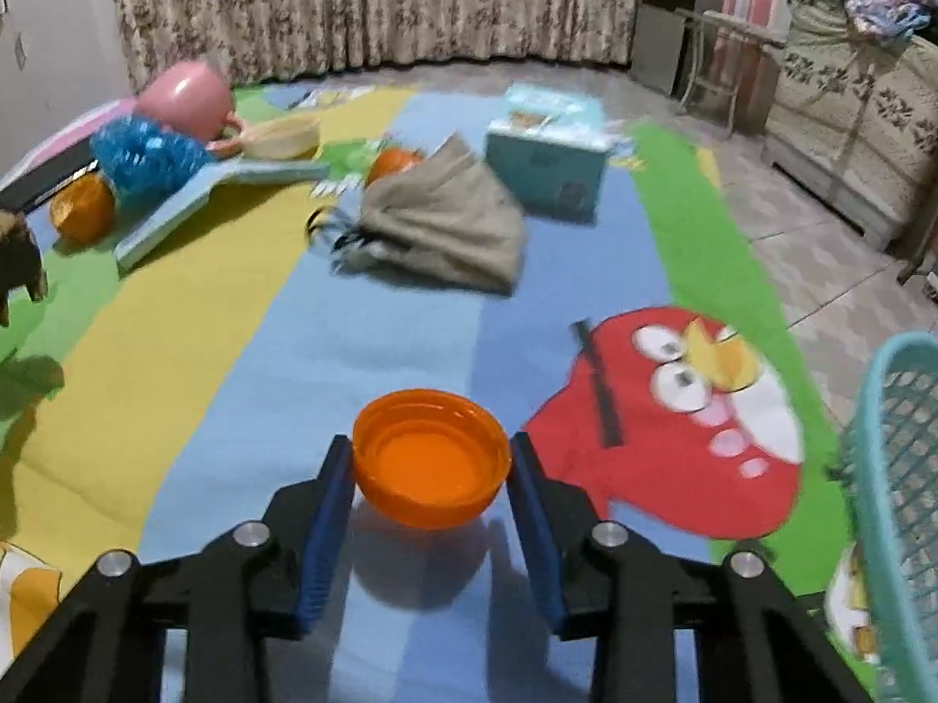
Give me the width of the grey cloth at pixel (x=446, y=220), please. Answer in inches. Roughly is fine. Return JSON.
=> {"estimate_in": 3}
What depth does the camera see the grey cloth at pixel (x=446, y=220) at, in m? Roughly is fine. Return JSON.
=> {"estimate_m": 0.22}
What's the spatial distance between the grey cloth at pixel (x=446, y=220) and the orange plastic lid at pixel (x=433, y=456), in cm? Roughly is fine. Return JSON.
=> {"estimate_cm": 13}
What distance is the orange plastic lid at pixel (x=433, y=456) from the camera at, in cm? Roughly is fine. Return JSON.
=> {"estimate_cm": 12}
